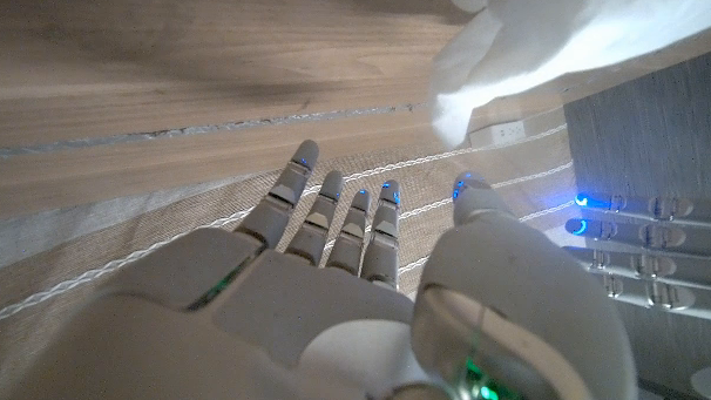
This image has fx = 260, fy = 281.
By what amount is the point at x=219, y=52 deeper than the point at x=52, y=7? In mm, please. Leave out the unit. 44
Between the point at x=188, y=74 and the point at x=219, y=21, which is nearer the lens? point at x=219, y=21
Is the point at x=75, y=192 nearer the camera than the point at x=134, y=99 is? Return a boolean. False
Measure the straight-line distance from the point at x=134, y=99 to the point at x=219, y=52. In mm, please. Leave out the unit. 54
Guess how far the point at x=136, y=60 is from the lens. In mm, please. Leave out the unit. 116
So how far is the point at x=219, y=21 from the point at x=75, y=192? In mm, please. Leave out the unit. 228
